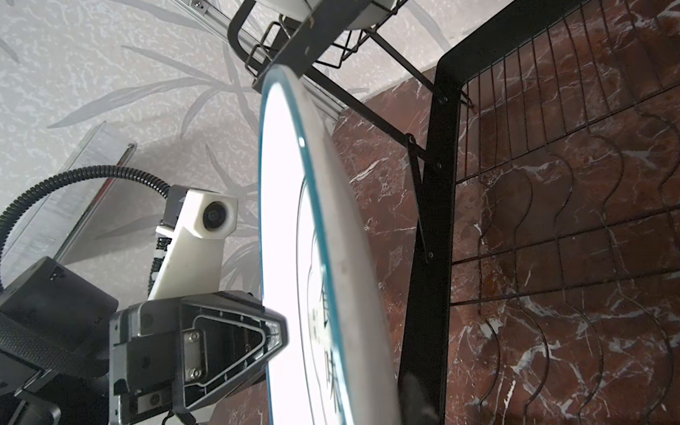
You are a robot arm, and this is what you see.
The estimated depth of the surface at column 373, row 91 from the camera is 78.0 centimetres.
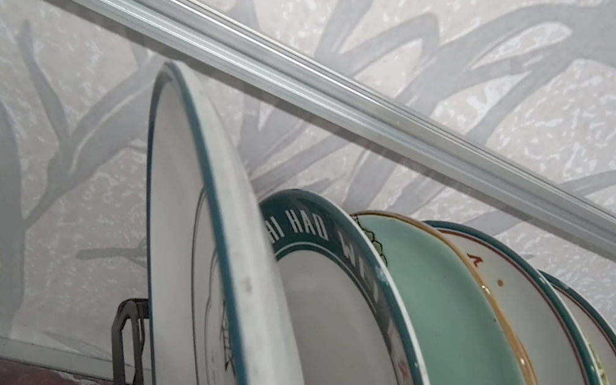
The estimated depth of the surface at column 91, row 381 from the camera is 45.4 centimetres.
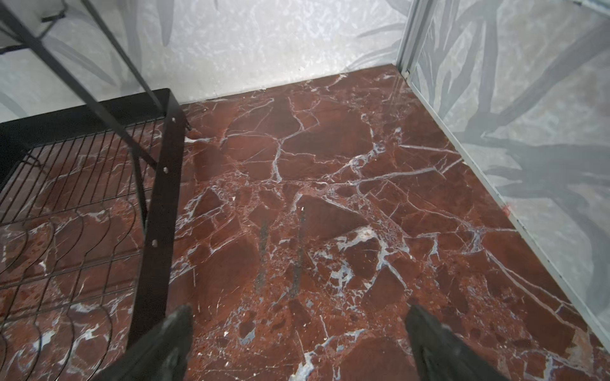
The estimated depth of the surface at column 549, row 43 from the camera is 24.5 centimetres.
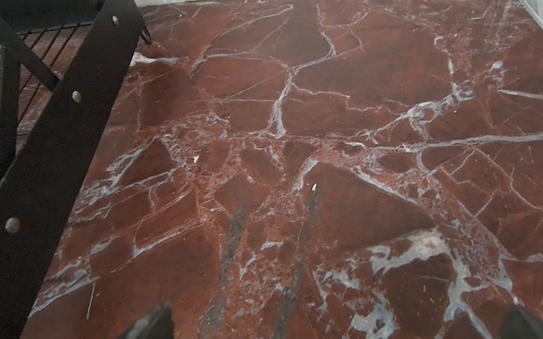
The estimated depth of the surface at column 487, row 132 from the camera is 23.8 centimetres.
